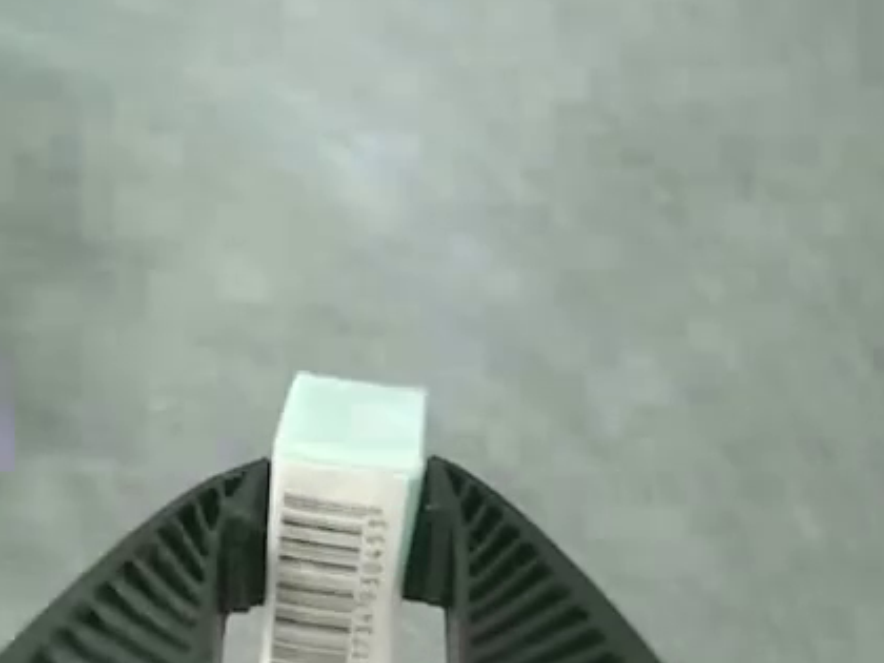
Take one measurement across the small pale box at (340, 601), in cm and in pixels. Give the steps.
True size ≈ 1.7 cm
Opposite edges: (266, 591), (393, 609)
Apparent size = √((393 - 266)² + (609 - 591)²) = 128 px
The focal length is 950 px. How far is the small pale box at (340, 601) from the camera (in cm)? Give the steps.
Distance = focal length × true size / apparent size = 950 × 1.7 / 128 = 12.6 cm
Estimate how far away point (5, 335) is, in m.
0.26
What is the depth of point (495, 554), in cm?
11.3
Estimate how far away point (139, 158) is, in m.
0.26
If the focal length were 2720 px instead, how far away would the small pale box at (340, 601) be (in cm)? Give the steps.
Distance = focal length × true size / apparent size = 2720 × 1.7 / 128 = 36.1 cm
